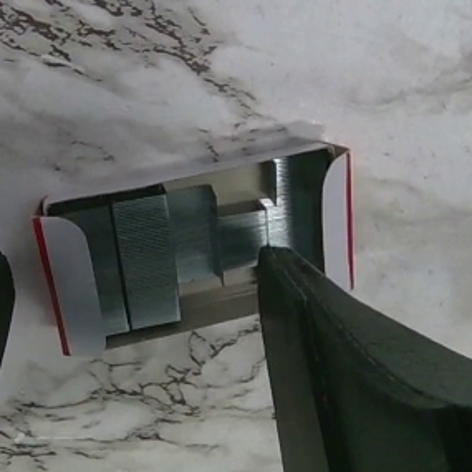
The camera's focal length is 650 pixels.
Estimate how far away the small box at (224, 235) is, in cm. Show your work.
Actual span ≈ 7.6 cm
Edges: (47, 282), (349, 203)
Span in the image = √((349 − 47)² + (282 − 203)²) = 312 px
Depth = focal length × actual span ÷ span in the image = 650 × 7.6 ÷ 312 = 15.8 cm
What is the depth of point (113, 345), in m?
0.16
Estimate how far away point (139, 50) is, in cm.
14.1
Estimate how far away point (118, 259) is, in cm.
15.3
